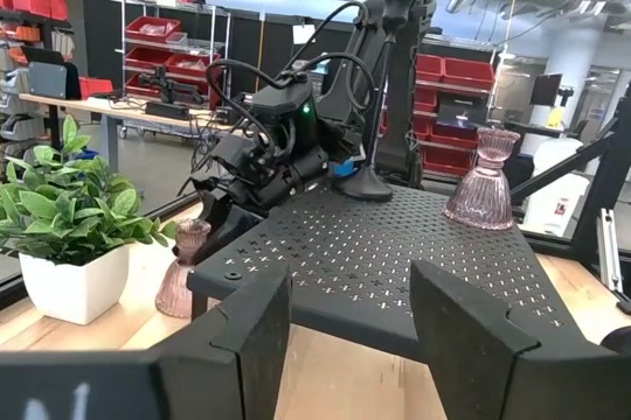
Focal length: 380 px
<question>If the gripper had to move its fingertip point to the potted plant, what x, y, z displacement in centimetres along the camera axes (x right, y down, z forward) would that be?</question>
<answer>(-21.5, -1.7, 18.7)</answer>
